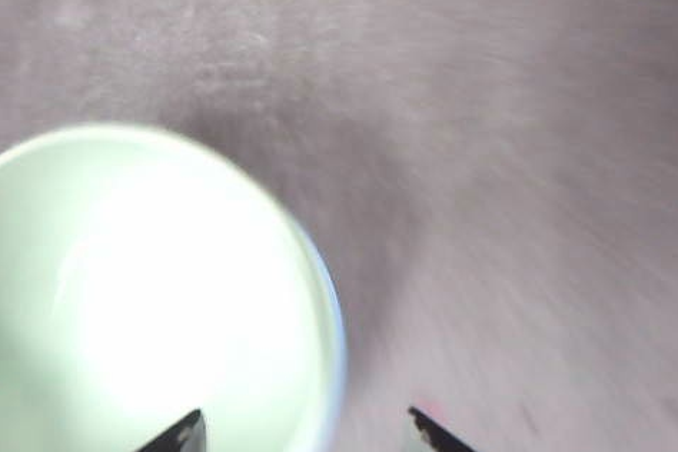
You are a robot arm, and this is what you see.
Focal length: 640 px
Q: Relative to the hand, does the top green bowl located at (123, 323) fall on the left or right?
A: Left
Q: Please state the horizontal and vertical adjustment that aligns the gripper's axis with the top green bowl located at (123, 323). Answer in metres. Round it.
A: Left 0.07 m, down 0.03 m
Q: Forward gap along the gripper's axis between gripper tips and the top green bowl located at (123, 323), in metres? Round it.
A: 0.13 m
